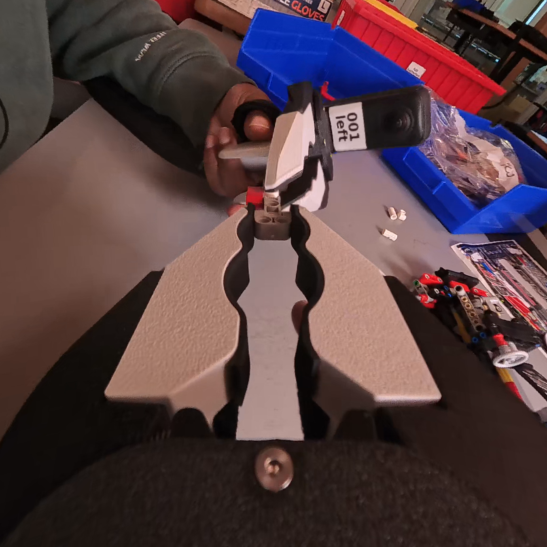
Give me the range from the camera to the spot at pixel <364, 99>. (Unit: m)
0.25 m
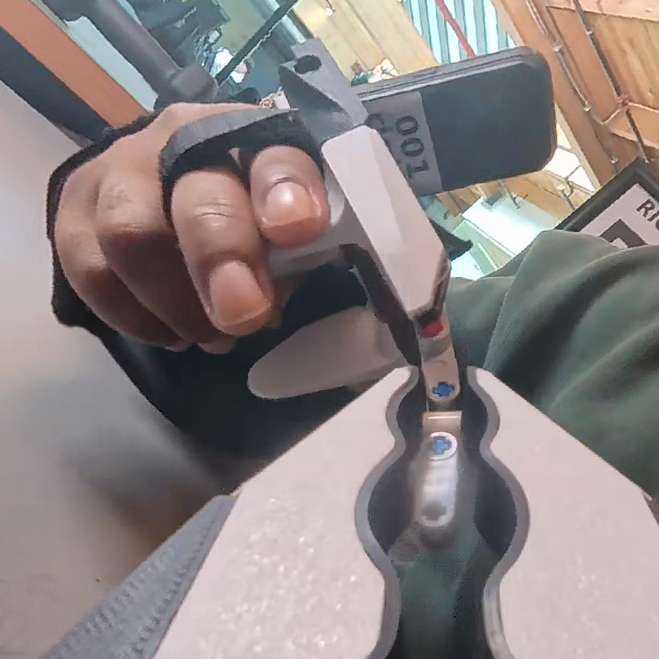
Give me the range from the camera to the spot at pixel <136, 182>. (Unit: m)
0.22 m
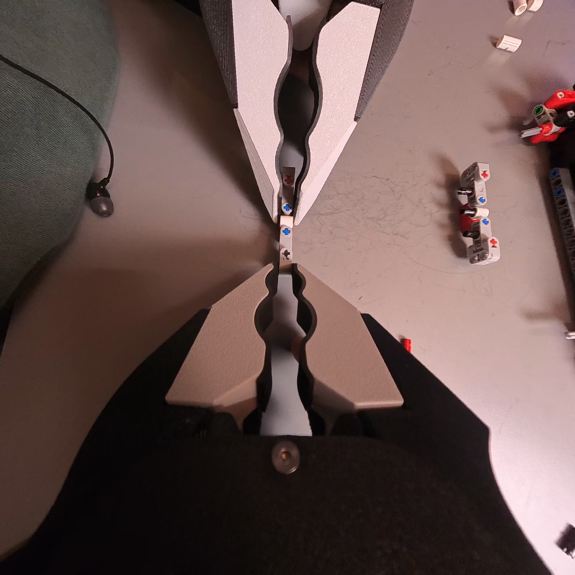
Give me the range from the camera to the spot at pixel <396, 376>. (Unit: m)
0.07 m
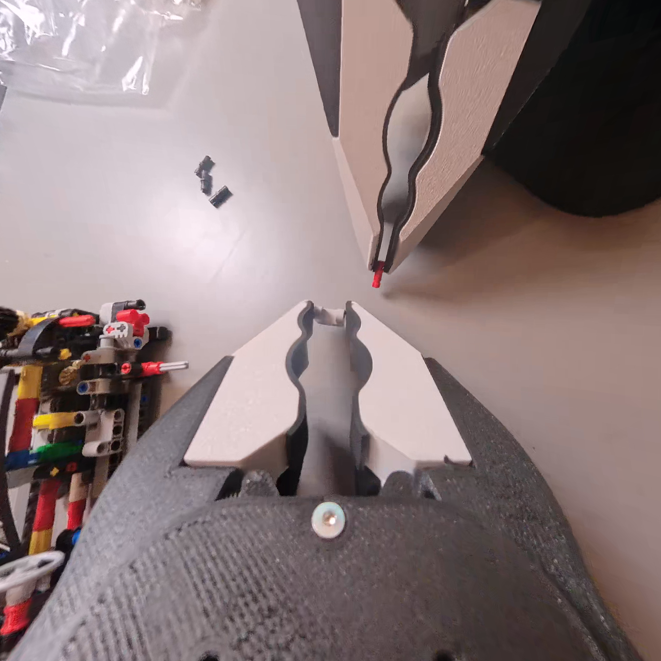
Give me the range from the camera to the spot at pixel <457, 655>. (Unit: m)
0.04 m
